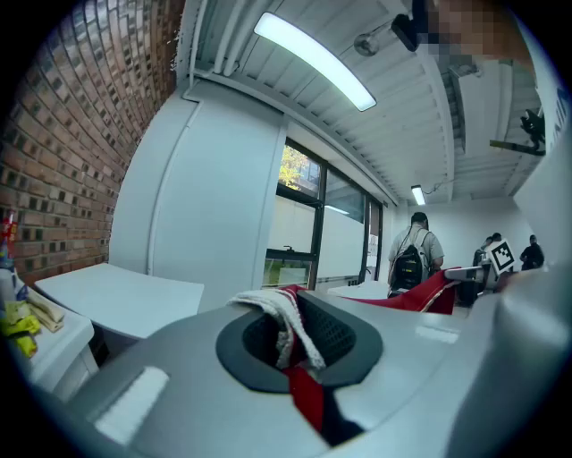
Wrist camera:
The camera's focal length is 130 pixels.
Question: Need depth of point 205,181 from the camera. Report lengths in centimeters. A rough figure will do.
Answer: I'd estimate 100 centimeters.

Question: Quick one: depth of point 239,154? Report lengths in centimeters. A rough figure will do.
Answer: Somewhere near 116 centimeters.

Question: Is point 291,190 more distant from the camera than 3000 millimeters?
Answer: Nope

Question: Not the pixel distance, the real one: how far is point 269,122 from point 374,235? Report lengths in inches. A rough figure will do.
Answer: 127 inches or so.

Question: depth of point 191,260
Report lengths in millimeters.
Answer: Close to 929 millimeters.

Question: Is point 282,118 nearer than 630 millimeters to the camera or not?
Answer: Nope

